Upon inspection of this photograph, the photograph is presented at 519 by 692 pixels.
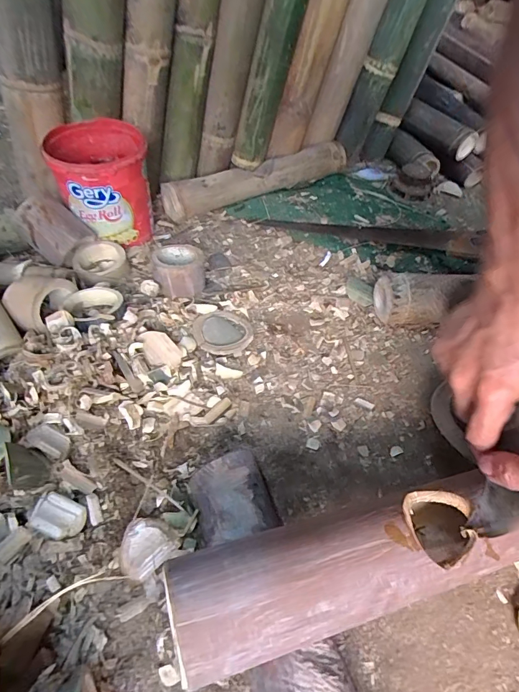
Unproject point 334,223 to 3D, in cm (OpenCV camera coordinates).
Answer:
(14.1, -23.1, 75.1)

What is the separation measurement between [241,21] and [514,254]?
638 millimetres

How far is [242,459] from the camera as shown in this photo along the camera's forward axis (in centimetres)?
40.1

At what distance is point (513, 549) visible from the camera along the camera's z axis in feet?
1.079

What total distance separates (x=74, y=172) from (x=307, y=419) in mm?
447

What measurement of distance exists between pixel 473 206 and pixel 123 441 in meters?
0.842

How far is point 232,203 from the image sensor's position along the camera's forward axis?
0.760m

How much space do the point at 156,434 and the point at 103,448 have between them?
5.9 cm

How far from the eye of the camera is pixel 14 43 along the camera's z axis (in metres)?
0.503

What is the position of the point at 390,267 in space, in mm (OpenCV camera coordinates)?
(227, -136, 692)

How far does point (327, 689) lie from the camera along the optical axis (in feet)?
0.945

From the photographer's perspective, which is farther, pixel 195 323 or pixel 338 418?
pixel 195 323

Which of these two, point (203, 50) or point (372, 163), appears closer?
point (203, 50)

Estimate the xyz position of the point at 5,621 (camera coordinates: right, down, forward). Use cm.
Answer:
(-20.4, 22.1, 32.1)

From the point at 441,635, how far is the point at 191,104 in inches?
31.86

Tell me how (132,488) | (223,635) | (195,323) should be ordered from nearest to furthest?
(223,635), (132,488), (195,323)

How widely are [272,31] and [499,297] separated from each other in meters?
0.659

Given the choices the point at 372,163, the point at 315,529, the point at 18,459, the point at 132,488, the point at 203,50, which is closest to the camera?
the point at 315,529

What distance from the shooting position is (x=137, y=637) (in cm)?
33.8

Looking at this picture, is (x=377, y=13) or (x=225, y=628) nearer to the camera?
(x=225, y=628)

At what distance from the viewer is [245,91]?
73.5 centimetres

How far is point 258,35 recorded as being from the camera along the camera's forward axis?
69.3 centimetres

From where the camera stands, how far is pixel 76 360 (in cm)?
45.6
